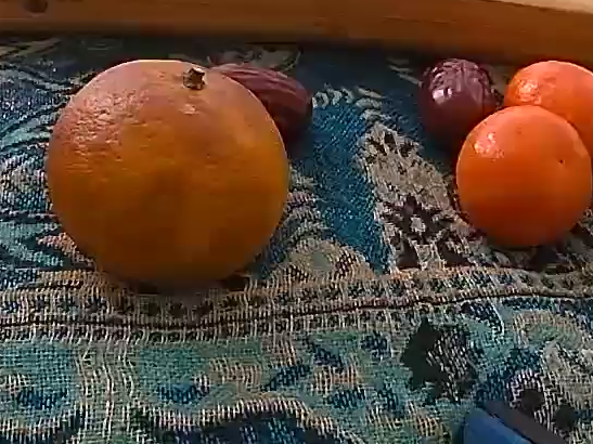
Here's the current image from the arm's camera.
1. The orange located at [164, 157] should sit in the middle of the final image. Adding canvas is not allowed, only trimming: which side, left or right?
Right.
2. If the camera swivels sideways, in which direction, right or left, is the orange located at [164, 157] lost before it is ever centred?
Right.
